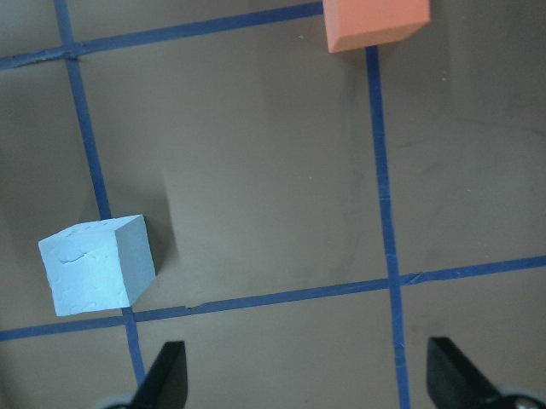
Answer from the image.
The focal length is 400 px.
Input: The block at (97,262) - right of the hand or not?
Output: No
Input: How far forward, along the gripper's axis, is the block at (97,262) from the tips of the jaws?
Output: 17.1 centimeters
